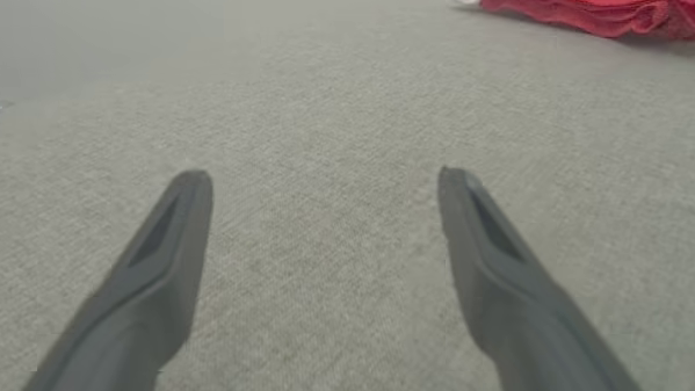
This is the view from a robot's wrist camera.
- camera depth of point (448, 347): 17 cm
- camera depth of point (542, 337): 7 cm
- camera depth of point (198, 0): 64 cm
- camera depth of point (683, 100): 34 cm
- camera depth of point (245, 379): 15 cm
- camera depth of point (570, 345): 7 cm
